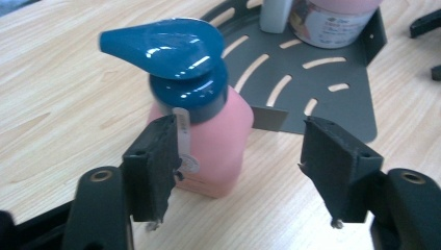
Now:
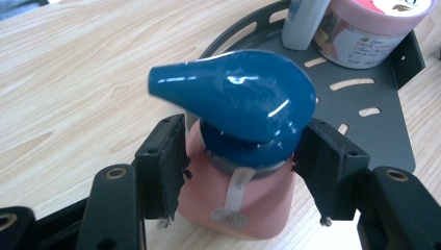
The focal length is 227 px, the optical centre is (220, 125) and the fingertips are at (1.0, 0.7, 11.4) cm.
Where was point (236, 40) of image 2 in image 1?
[216, 25]
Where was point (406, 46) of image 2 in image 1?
[372, 24]
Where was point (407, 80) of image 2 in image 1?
[373, 56]
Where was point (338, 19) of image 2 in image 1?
[307, 1]
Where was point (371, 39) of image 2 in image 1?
[337, 18]
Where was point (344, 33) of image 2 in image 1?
[313, 15]
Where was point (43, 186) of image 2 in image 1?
[43, 158]
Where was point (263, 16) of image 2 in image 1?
[240, 1]
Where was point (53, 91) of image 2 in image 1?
[50, 77]
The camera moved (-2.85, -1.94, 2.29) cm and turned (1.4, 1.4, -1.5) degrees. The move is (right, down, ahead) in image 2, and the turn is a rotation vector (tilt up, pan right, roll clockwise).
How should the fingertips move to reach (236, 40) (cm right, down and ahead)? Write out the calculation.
In image 1: (216, 25)
Lens distortion: small
With the camera's turn undone = (216, 25) rotated by (-1.4, -1.4, 1.5) degrees = (213, 31)
Disparity in x = 213 - 236 = -23 px
Pixels from centre = 213 - 220 = -7 px
Depth = (focal length × move right - pixels from centre × move ahead) / disparity = (227 × (-2.85) - (-7) × 2.29) / (-23) = (-646.95 - (-16.03)) / (-23) = -630.92 / (-23) = 27.4 cm
Right of the camera = (x - centre x) × depth / focal length = (236 - 220) × 27.4 / 227 = 1.9 cm
Down from the camera = (y - centre y) × depth / focal length = (40 - 125) × 27.4 / 227 = -10.3 cm
From the fingertips = (right, down, depth) - fingertips = (1.9, -10.3, 27.4) - (1.0, 0.7, 11.4) = (0.9, -11.0, 16.0) cm
If I closed now, would that point be between the fingertips? no
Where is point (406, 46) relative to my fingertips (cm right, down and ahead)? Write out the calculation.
In image 1: (372, 24)
Lens distortion: small
With the camera's turn undone = (372, 24) rotated by (-1.4, -1.4, 1.5) degrees = (365, 36)
Disparity in x = 365 - 406 = -41 px
Pixels from centre = 365 - 220 = 145 px
Depth = (focal length × move right - pixels from centre × move ahead) / disparity = (227 × (-2.85) - 145 × 2.29) / (-41) = (-646.95 - 332.05) / (-41) = -979 / (-41) = 23.9 cm
Right of the camera ≈ 19.8 cm
Down from the camera ≈ -8.4 cm
From the fingertips = (right, down, depth) - fingertips = (19.8, -8.4, 23.9) - (1.0, 0.7, 11.4) = (18.8, -9.1, 12.5) cm
If I closed now, would that point be between the fingertips? no
